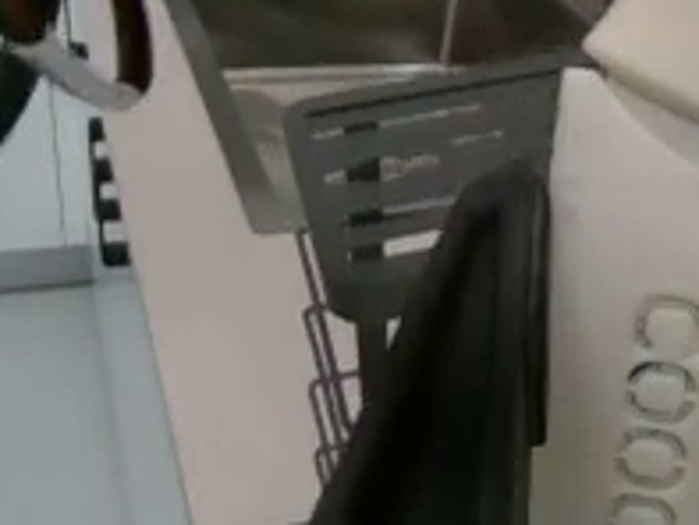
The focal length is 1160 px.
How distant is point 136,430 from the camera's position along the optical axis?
168.1 centimetres

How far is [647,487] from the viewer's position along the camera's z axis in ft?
0.360

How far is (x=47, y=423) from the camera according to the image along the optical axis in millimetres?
1731

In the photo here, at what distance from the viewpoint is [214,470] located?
0.514 m

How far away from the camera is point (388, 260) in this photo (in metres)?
0.292

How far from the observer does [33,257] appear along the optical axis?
1.972 metres

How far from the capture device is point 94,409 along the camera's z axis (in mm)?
1742

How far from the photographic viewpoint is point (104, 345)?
6.102 feet

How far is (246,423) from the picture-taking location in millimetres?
538
